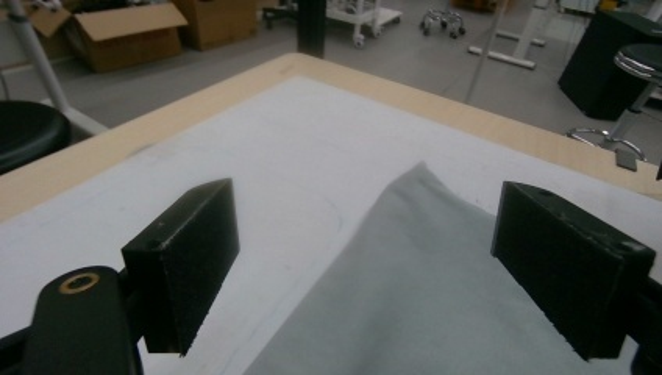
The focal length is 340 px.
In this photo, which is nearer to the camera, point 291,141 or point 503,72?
point 291,141

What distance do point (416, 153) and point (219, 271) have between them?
0.962ft

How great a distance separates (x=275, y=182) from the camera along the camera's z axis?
0.980ft

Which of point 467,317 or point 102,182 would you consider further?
point 102,182

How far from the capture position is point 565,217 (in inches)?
2.99

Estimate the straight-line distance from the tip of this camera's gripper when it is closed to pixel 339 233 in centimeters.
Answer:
15.0

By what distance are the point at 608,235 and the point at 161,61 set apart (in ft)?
7.782

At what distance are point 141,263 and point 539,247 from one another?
3.56 inches

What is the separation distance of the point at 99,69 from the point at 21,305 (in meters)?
2.061

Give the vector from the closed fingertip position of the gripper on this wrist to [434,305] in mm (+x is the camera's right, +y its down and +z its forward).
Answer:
(57, 70, 108)

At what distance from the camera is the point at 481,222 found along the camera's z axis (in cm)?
28.3

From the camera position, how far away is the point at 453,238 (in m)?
0.267

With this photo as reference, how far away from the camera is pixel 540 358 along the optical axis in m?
0.200

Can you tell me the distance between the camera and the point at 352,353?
0.629 feet

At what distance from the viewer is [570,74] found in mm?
2190

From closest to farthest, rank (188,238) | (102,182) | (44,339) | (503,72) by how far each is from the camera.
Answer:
(44,339) < (188,238) < (102,182) < (503,72)

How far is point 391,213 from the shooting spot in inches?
11.10

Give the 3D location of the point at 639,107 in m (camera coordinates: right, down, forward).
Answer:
(1.193, -0.313, 1.300)

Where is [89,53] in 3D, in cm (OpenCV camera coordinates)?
(-127.3, -70.8, 177.0)

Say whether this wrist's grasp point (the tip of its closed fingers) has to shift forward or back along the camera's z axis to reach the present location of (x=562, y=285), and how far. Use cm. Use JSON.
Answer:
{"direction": "back", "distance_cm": 3.7}

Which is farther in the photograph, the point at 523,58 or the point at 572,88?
the point at 523,58

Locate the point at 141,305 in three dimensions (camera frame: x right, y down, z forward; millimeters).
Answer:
(-38, 23, 67)

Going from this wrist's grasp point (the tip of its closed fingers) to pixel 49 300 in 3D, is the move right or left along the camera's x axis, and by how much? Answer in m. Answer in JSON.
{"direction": "left", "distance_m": 0.058}

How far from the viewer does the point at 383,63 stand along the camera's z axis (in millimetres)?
2326

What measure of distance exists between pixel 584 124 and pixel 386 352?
2.296m

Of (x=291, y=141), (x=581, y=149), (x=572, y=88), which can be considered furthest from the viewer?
(x=572, y=88)

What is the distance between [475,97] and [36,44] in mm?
2149
